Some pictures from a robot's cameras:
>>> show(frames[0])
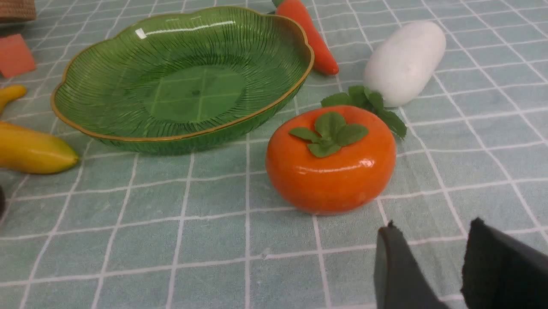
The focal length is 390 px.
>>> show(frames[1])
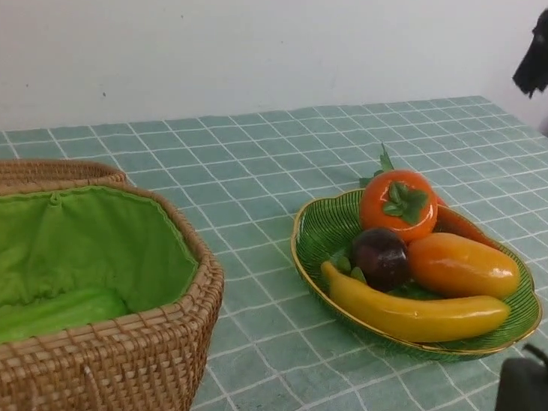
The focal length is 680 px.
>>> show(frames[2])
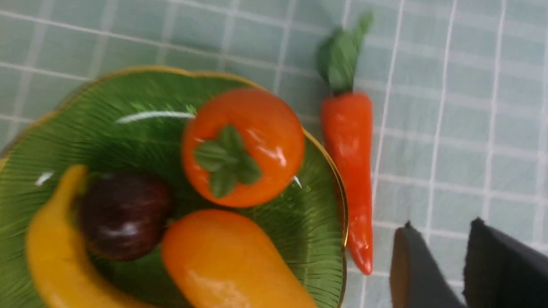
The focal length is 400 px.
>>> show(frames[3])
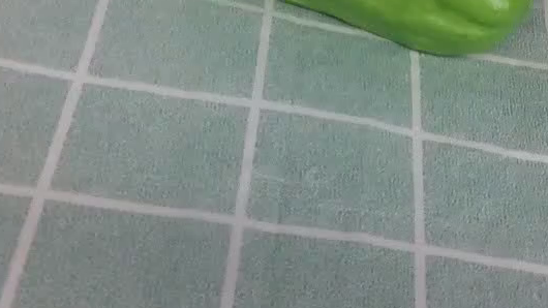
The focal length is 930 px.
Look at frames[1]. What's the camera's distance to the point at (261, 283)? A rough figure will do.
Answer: Roughly 674 mm
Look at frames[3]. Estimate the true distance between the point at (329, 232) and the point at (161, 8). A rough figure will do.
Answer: Roughly 96 mm
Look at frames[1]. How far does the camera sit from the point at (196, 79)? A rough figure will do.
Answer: Roughly 915 mm
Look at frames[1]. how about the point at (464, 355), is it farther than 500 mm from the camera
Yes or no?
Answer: Yes
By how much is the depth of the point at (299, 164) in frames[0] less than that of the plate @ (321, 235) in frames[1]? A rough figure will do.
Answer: 492 mm
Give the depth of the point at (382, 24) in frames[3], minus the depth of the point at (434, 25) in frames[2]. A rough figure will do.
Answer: -72 mm
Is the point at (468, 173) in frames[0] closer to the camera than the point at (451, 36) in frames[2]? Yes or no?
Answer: Yes
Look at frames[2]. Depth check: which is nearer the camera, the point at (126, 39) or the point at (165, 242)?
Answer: The point at (165, 242)
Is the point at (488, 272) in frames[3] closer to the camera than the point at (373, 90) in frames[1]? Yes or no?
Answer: Yes
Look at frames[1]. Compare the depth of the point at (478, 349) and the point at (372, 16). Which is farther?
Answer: The point at (372, 16)
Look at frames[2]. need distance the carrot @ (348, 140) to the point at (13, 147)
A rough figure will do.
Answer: Roughly 237 mm
